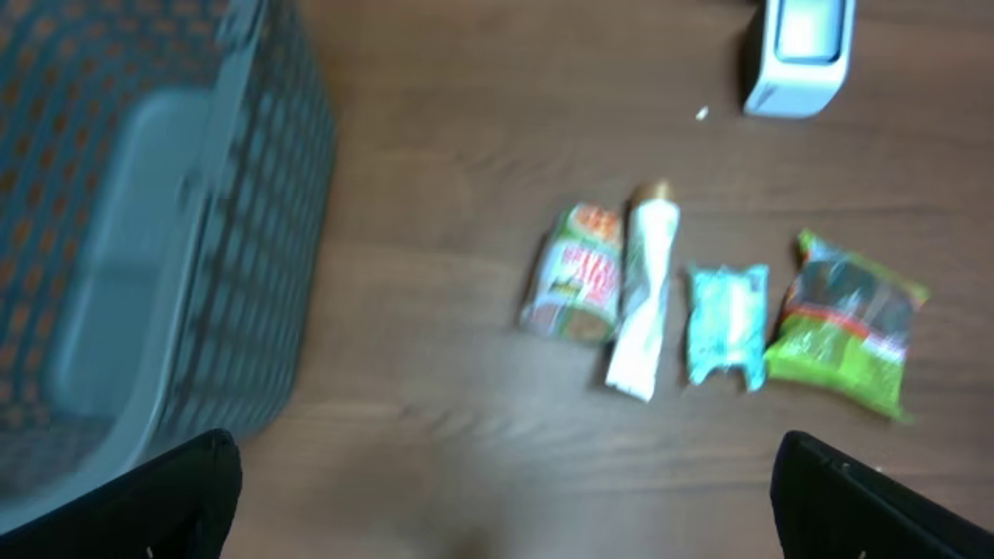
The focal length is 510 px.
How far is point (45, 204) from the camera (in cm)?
45.3
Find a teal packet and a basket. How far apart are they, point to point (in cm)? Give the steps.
Teal packet: pixel (726, 333), depth: about 48.4 cm
Basket: pixel (166, 126), depth: about 54.0 cm
Offset across the image: about 61.7 cm
Depth offset = 54.0 - 48.4 = 5.6 cm
Total distance = sqrt(offset across the image^2 + depth offset^2) = sqrt(61.7^2 + 5.6^2) = 62.0 cm
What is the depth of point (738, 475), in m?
0.479
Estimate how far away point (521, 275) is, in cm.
53.1
